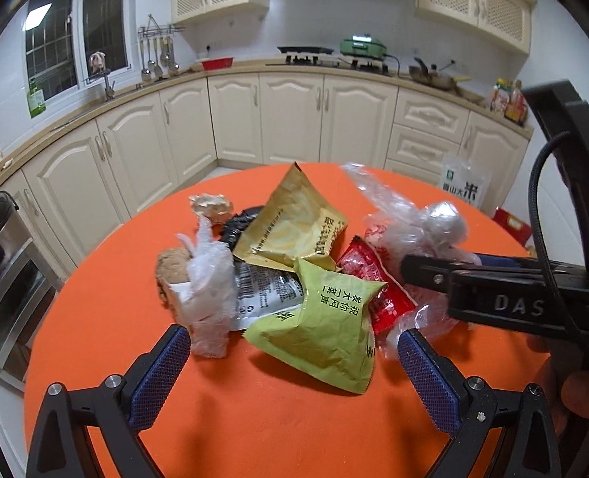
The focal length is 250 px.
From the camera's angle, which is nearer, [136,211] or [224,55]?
[136,211]

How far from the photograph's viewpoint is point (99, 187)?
0.927 meters

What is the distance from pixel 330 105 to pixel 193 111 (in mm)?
833

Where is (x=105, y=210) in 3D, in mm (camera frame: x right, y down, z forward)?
(-931, -164, 992)

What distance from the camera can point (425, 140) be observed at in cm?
116.6

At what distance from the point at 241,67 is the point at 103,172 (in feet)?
3.208

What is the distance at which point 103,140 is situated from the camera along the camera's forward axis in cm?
86.5

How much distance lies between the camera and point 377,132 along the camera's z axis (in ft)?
4.126

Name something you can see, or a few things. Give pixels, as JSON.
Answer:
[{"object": "round orange table", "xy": [252, 418]}, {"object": "yellow-green packet", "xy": [324, 322]}, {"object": "red sachet", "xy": [376, 294]}, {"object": "barcode wrapper", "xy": [260, 294]}, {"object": "gold packet", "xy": [296, 222]}]

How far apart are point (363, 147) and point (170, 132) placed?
3.650 feet

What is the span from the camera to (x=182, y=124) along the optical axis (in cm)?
132.5

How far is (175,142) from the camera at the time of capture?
1.326m

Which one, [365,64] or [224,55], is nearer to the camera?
[365,64]

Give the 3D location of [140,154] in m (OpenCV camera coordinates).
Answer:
(-0.808, -0.466, 1.110)

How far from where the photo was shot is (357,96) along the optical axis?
116.5cm

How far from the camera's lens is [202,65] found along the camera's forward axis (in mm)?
1451

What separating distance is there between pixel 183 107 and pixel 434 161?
4.859 feet
